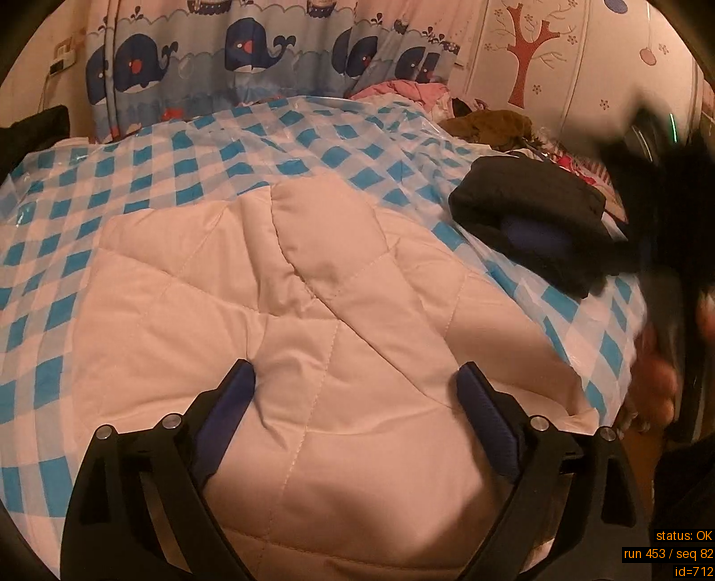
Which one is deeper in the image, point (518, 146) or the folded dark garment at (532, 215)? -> Point (518, 146).
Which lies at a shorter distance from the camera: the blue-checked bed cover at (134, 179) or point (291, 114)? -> The blue-checked bed cover at (134, 179).
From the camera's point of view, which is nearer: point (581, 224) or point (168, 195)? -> Point (581, 224).
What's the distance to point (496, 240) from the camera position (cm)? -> 35.0 cm.
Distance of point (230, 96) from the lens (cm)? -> 69.3 cm.
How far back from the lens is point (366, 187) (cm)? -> 47.6 cm.
